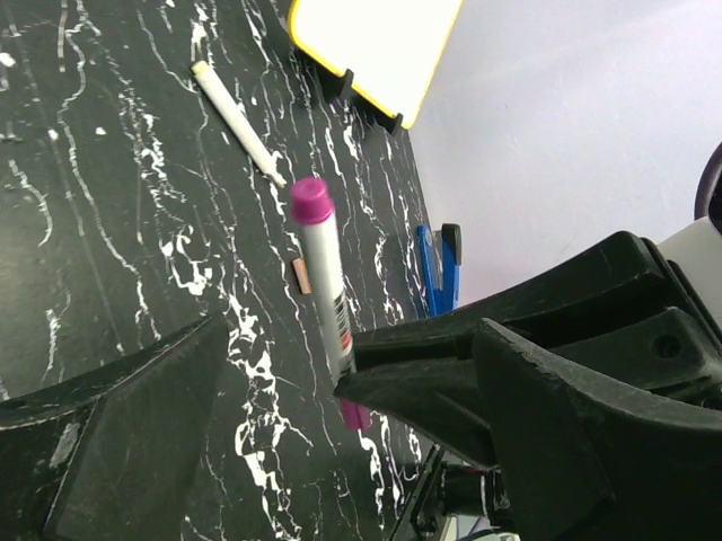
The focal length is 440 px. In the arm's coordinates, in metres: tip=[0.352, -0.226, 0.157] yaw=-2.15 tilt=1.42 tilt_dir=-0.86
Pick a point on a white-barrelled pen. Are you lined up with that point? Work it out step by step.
White-barrelled pen: at (204, 73)
Spot straight below the gripper: (341, 330)
Gap right in the image ≈ 0.029 m (as if seen from straight overhead; perspective puts the point's pixel left of the landing spot)
Gap up in the image ≈ 0.206 m
Image right, in the arm's axes = (cos(yaw), sin(yaw)) = (cos(-2.15), sin(-2.15)) = (-0.547, -0.837)
Image up, in the arm's axes = (-sin(yaw), cos(yaw)) = (0.837, -0.547)
Move = gap right · image right + gap up · image up = 0.029 · (-0.547, -0.837) + 0.206 · (0.837, -0.547) = (0.157, -0.137) m
Target = tip + move = (0.352, -0.226) + (0.157, -0.137) = (0.509, -0.363) m
Length of the move = √(0.157² + (-0.137)²) = 0.208 m
Lined up (within 0.02 m)? 0.208 ≥ 0.02, so no
